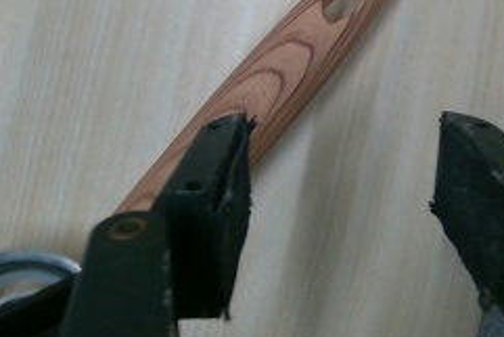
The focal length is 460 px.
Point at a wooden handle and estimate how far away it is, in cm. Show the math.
Pixel: (283, 72)
Edge pixels: (236, 67), (293, 116)
Size in pixels = sqrt((293 - 236)^2 + (116 - 67)^2) = 75 px
True size: about 2.3 cm
Distance from the camera = focal length * true size / size in pixels = 460 * 2.3 / 75 = 14.1 cm
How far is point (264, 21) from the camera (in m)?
0.151
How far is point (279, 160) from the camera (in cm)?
14.8
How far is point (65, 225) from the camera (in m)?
0.154
